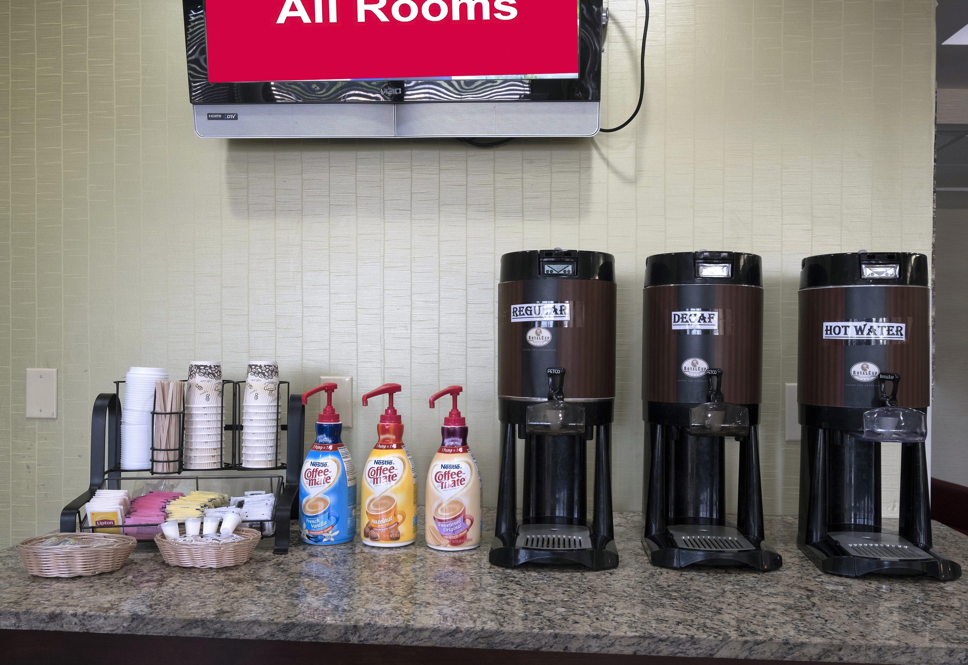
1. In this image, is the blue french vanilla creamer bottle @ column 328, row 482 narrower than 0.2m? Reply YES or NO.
YES.
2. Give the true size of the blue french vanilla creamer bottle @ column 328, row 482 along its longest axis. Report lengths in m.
0.32m.
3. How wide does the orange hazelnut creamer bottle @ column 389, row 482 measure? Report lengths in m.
0.10m.
